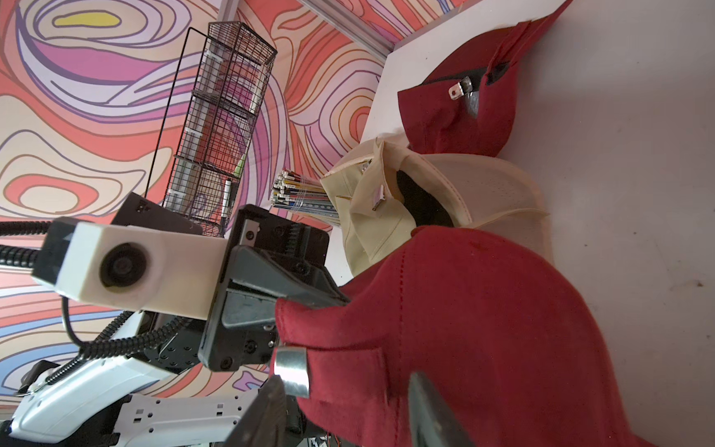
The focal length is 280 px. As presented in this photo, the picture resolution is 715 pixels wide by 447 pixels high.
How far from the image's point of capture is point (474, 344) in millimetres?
111

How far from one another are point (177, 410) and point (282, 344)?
1.306 feet

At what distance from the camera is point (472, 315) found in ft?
0.379

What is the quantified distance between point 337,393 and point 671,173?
0.312 metres

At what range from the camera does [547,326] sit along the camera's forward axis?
4.85 inches

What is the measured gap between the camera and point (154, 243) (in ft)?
0.440

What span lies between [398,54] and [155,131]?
1.887 ft

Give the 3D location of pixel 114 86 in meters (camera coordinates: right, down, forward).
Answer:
(-0.478, -0.251, 0.535)

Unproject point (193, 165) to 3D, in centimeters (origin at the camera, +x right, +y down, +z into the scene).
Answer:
(-35.5, -11.6, 59.1)

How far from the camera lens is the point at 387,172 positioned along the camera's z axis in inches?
13.27

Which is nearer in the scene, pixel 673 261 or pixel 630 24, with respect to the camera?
pixel 673 261

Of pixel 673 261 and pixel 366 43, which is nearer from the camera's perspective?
pixel 673 261

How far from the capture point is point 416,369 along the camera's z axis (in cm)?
10.5

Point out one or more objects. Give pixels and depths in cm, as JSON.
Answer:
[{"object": "metal buckle", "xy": [292, 369], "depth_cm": 11.3}]

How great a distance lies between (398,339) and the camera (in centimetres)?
10.8

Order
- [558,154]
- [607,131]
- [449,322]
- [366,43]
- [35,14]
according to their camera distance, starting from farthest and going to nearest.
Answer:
[366,43]
[35,14]
[558,154]
[607,131]
[449,322]

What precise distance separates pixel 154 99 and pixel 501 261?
701 millimetres

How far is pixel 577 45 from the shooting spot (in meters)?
0.330
